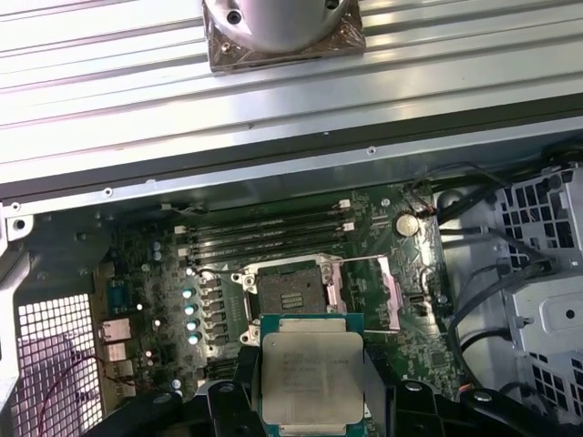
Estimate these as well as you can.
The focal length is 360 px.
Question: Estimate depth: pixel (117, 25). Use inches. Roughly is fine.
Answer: 15 in

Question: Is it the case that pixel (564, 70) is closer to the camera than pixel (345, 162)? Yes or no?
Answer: no

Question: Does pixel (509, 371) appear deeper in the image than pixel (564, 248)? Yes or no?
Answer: yes

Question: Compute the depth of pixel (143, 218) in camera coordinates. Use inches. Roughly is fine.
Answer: 12 in

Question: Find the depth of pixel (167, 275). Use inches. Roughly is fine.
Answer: 13 in

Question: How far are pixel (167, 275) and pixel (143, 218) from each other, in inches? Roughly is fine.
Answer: 2 in

